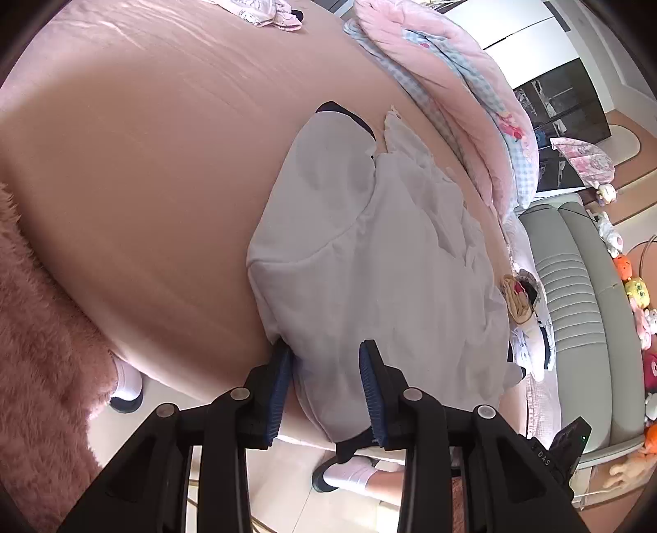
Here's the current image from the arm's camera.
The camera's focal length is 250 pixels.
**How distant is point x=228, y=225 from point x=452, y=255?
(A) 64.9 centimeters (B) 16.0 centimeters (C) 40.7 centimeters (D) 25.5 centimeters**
(D)

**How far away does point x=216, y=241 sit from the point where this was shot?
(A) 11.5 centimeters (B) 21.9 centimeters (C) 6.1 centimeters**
(A)

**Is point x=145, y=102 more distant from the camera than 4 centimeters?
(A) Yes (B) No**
(A)

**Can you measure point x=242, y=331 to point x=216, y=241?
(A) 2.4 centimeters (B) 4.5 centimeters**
(B)

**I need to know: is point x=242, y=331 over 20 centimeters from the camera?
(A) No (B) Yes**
(A)

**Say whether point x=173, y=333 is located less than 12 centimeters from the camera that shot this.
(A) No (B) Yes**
(B)

